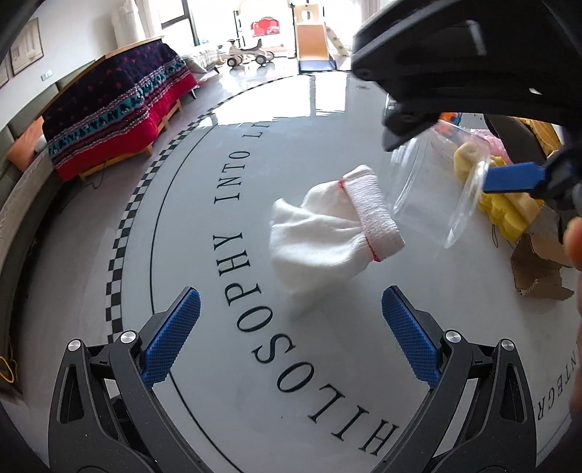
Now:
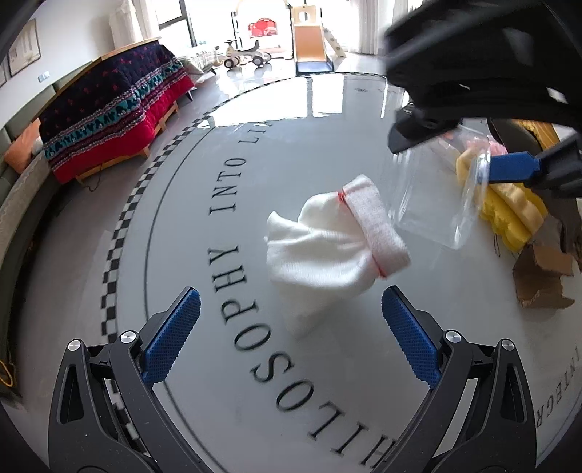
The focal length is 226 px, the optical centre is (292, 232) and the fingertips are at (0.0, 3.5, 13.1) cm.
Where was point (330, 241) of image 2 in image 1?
[328, 225]
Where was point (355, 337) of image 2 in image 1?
[353, 319]
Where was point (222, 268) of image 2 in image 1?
[226, 253]
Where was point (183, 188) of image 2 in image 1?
[189, 179]
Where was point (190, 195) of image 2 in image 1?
[196, 186]
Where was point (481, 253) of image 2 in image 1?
[479, 243]
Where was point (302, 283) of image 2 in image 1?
[301, 262]
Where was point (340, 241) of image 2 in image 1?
[337, 225]
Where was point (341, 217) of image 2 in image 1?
[339, 203]
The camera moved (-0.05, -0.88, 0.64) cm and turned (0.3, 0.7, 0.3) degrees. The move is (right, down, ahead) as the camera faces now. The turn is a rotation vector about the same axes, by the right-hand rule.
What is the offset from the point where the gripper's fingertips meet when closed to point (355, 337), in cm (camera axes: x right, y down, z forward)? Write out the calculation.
In image 1: (353, 319)
Lens distortion: too large to triangulate
Depth by eye ≈ 12.0 cm
Right of the camera ≈ 3.7 cm
Down from the camera ≈ 6.2 cm
From the fingertips = (right, down, depth) - fingertips = (3.7, 6.2, 12.0) - (0.0, 3.5, 13.1) = (3.7, 2.7, -1.1) cm
Would closing now pinch that exact spot? no
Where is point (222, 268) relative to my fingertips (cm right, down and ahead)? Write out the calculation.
In image 1: (226, 253)
Lens distortion: too large to triangulate
Depth by eye ≈ 15.2 cm
Right of the camera ≈ -4.9 cm
Down from the camera ≈ 2.5 cm
From the fingertips = (right, down, depth) - fingertips = (-4.9, 2.5, 15.2) - (0.0, 3.5, 13.1) = (-4.9, -1.0, 2.1) cm
Would closing now pinch that exact spot? no
